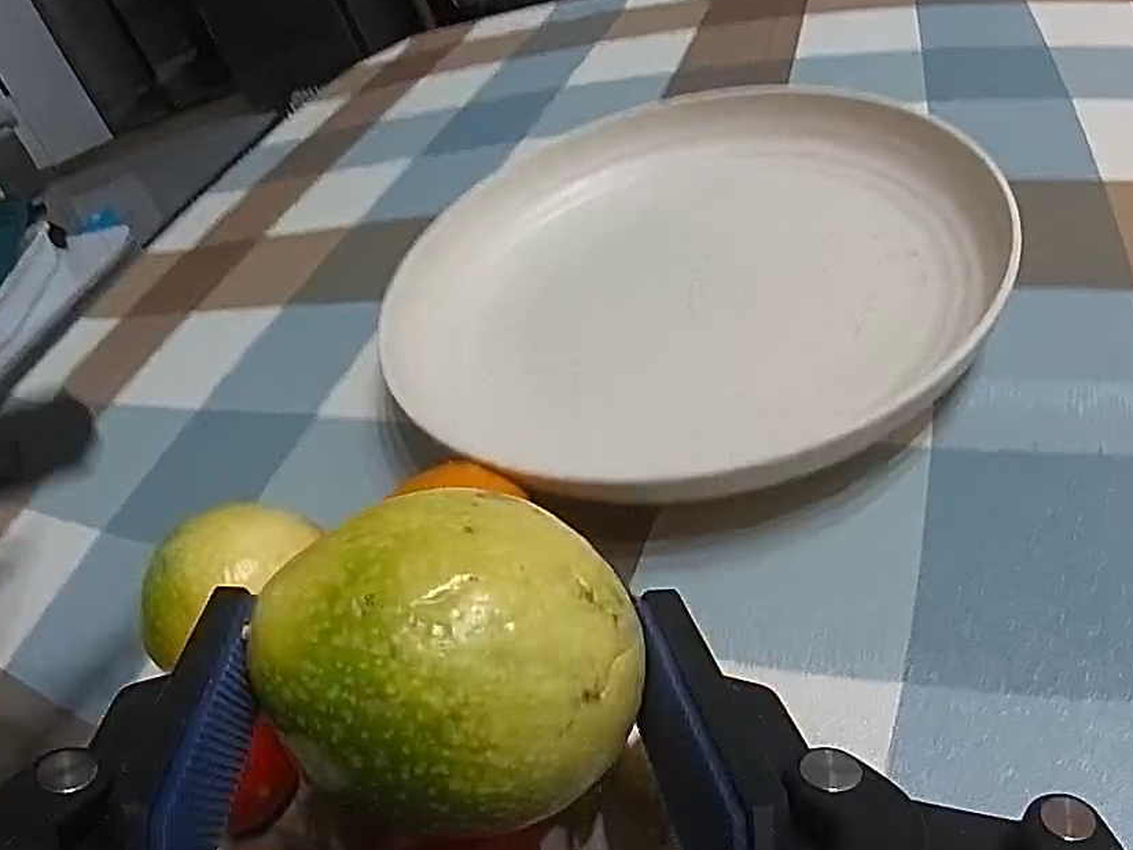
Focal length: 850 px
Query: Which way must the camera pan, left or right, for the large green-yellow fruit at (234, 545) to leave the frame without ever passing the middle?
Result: right
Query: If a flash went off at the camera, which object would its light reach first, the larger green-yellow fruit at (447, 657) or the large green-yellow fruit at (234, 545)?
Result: the larger green-yellow fruit
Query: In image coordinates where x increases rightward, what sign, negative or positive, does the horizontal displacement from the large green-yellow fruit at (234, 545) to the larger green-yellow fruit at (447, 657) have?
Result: positive
